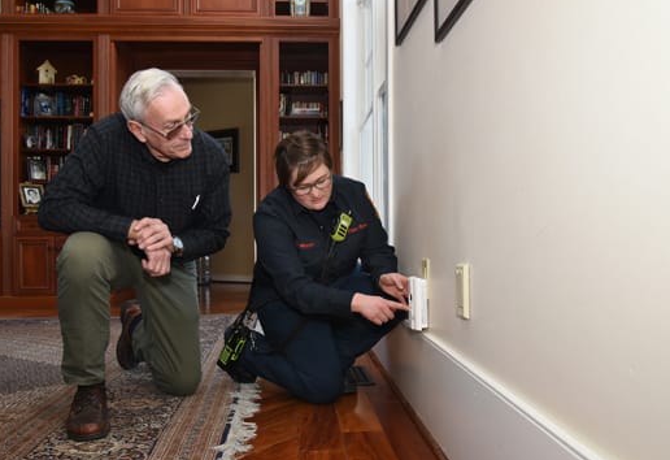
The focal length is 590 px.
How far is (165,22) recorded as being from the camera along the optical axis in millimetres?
4642

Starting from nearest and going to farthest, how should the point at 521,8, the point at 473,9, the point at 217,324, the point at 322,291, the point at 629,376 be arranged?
the point at 629,376 < the point at 521,8 < the point at 473,9 < the point at 322,291 < the point at 217,324

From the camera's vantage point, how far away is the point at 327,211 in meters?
1.78

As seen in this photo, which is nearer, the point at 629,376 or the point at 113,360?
the point at 629,376

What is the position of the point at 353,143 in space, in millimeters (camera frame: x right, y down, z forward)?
(118, -545, 3761)

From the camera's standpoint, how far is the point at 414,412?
1567mm

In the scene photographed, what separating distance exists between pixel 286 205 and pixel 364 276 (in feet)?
1.06

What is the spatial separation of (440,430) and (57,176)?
3.87 feet

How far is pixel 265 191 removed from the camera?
15.4 feet

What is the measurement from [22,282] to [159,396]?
328 centimetres

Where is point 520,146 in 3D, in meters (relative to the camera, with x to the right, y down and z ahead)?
(0.28, -0.13, 0.91)

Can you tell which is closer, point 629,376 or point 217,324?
point 629,376

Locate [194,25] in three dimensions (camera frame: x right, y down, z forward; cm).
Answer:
(-111, -161, 468)

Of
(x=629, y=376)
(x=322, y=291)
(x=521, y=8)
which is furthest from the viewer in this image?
(x=322, y=291)

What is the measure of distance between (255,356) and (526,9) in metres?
1.27

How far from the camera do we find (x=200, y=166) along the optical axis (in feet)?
5.81

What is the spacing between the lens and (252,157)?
22.4 ft

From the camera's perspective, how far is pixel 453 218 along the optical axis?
4.08 ft

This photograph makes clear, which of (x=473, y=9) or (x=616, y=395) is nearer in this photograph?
(x=616, y=395)

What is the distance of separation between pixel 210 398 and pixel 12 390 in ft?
2.23

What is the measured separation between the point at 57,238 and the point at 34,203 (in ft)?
1.27

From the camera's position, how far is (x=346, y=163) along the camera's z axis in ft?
12.7

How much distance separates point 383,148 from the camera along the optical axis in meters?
2.41
